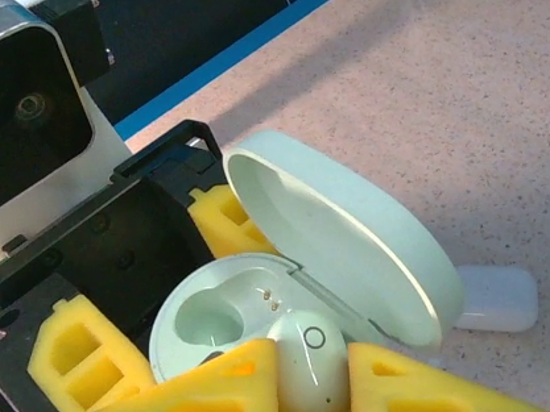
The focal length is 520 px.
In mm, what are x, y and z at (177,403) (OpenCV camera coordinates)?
(-13, 27, 73)

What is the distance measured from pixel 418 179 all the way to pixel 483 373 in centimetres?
17.1

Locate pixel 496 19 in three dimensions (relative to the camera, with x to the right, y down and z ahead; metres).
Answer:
(0.239, -0.202, 0.531)

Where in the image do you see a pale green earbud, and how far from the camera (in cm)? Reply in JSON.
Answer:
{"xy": [313, 366], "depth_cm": 9.0}

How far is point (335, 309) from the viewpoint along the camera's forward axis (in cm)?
11.1

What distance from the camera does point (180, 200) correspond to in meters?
0.146

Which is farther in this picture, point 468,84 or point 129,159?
point 468,84

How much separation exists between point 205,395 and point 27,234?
0.353 feet

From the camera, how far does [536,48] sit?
480 millimetres

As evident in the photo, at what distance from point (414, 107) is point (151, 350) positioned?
0.429 m

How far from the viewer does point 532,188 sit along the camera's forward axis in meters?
0.385

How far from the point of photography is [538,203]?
1.232ft

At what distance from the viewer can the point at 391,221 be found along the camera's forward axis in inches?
3.26

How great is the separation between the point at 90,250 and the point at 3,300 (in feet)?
0.081

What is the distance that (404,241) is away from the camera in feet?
0.269

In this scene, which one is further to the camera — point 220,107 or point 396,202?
point 220,107

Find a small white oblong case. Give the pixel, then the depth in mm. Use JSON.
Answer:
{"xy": [491, 299], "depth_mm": 323}

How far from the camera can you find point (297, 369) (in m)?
0.090

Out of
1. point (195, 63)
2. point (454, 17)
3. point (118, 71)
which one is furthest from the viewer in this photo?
point (195, 63)
